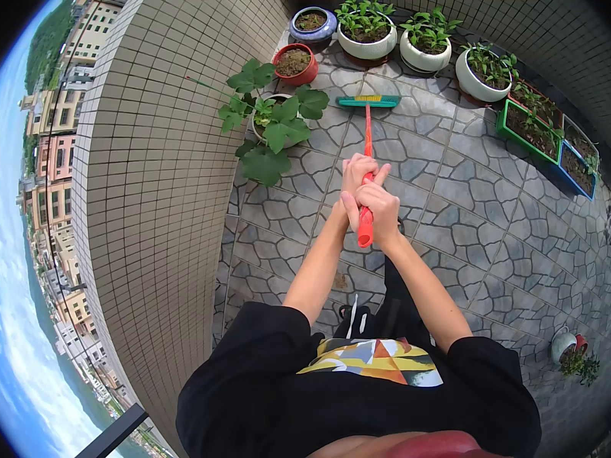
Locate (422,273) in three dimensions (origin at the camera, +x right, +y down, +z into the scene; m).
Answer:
(0.210, 0.079, 0.378)

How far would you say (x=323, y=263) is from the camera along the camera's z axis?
440 millimetres

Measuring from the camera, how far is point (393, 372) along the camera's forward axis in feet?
0.81

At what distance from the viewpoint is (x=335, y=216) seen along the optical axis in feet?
1.57

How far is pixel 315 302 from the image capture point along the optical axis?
1.355 ft

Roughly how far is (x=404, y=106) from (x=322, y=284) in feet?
4.07

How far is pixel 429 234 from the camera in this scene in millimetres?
1255

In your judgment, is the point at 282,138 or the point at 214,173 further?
the point at 214,173

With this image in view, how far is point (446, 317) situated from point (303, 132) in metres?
0.81

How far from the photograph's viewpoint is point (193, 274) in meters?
1.45

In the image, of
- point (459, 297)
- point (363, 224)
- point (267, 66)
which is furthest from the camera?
point (459, 297)

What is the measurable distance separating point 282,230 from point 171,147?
2.938ft

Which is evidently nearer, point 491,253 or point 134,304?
point 134,304

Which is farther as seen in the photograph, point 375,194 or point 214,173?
point 214,173

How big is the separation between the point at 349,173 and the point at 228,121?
749 mm

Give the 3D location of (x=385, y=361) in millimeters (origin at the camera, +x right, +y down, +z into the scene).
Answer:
(110, 184, 275)

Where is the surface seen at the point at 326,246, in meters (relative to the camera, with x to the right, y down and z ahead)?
(0.040, 0.034, 0.453)

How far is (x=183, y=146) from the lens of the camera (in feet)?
3.29

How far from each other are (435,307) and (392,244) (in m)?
0.14

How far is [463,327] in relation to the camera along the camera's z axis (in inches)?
12.78

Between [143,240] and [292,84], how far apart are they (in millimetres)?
1225

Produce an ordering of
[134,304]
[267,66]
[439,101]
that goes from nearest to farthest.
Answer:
[267,66] → [134,304] → [439,101]

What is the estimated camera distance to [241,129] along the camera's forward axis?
140.8cm
